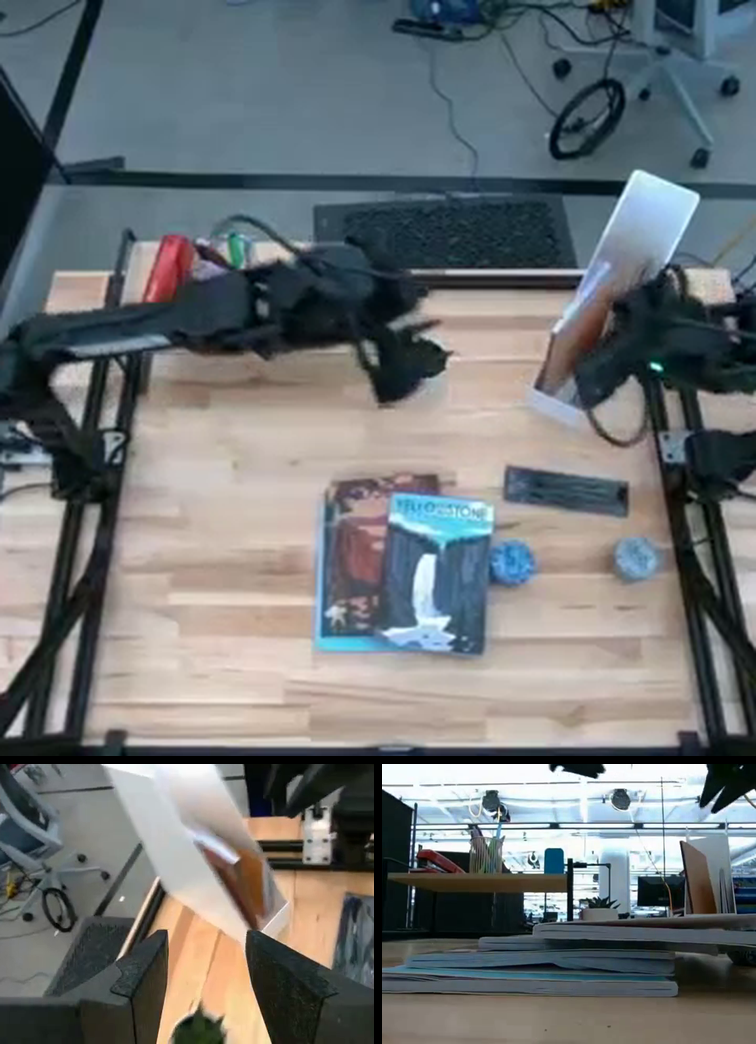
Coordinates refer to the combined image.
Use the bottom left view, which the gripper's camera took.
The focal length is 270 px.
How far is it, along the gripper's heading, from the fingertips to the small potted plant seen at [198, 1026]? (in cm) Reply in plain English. I'd say 16.5cm.
